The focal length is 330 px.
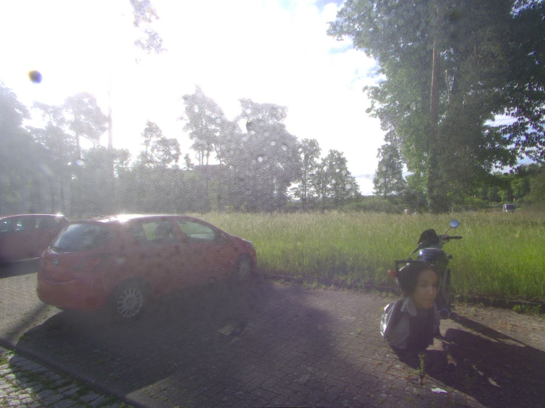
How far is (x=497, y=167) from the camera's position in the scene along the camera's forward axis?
2191 centimetres

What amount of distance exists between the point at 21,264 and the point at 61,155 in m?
75.1

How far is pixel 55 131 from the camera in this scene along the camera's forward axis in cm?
6383

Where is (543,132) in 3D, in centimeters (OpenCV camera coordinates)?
(1845, -468, 2205)

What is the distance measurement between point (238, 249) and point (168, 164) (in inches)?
2797

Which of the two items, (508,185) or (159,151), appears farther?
(159,151)

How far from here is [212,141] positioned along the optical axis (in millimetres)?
50247

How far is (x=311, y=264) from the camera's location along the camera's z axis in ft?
23.6

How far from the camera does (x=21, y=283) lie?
756cm

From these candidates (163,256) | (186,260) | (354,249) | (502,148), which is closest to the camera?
(163,256)

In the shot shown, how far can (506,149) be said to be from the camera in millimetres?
25803

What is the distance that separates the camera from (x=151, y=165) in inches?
3004

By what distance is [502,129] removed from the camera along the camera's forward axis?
2354 centimetres

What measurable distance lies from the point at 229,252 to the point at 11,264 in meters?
8.09

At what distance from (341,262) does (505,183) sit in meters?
20.7

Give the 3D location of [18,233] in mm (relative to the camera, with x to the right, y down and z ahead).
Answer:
(-7490, 849, 10217)

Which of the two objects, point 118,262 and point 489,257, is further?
point 489,257

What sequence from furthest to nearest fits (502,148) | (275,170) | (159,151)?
1. (159,151)
2. (275,170)
3. (502,148)

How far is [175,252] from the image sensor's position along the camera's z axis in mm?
5386

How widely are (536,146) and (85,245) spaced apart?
28.3 m

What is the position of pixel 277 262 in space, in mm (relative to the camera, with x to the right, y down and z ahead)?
(123, 1290, 7612)

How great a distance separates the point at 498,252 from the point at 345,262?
2.79m

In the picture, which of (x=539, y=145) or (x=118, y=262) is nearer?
(x=118, y=262)
